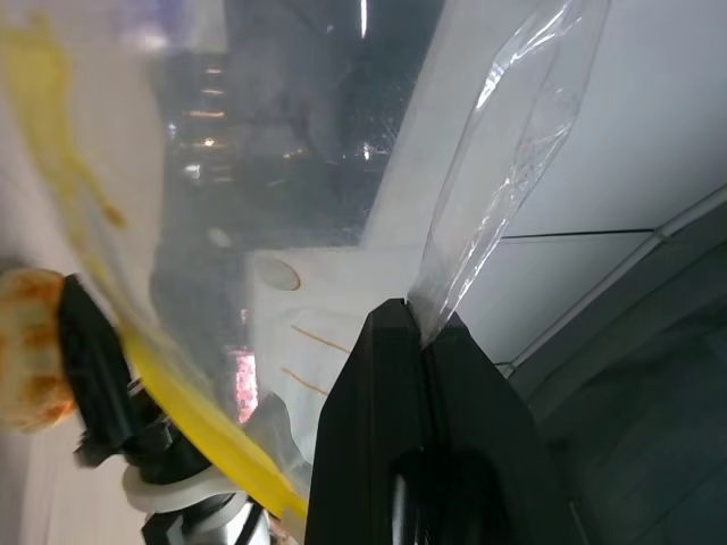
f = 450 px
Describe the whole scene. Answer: Black gripper jaws at the bottom hold a piece of clear plastic, and a larger sheet of see-through plastic with a yellow strip fills much of the left side. Another black gripper-like device is at the lower left, beside a blurry round orange-yellow item. Pale panels with dark seams are behind, and a dark grey area is on the right.
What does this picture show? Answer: It shows a close-up of a black gripper pinching clear plastic, with a second black device and a round yellowish item at the left.
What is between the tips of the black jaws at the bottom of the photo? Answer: A strip of clear, shiny plastic is between the tips of the black jaws.
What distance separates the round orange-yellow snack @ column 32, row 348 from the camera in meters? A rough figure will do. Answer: 0.23 m or so.
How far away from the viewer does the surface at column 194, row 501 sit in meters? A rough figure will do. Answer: The surface at column 194, row 501 sits about 0.20 m away.
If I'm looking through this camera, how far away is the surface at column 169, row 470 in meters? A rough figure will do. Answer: 0.21 m, roughly.
